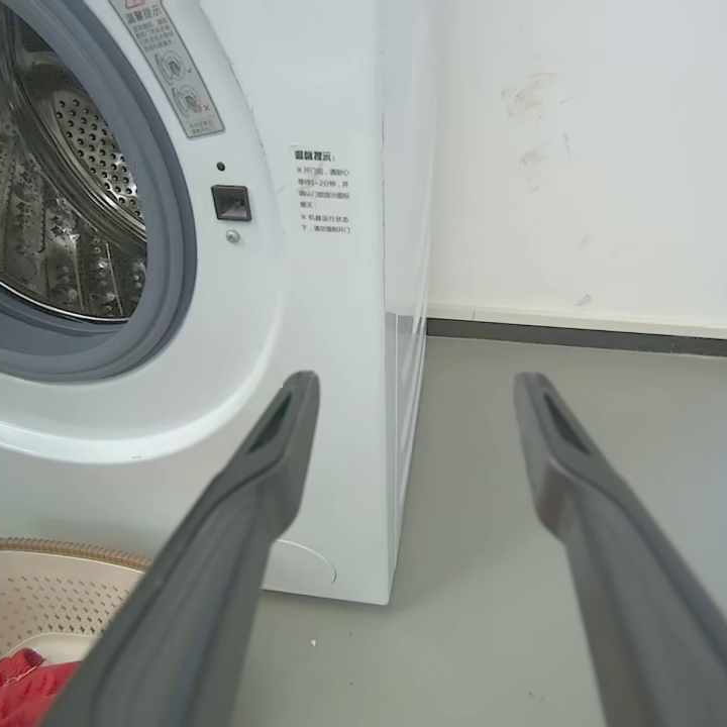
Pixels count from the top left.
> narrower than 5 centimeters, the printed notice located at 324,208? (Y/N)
Y
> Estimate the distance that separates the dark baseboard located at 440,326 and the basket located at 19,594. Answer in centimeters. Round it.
78 centimeters
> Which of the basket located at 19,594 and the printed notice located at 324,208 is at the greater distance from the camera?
the basket
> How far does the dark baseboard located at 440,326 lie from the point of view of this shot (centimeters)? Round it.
104 centimeters
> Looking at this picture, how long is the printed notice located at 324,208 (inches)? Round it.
2 inches
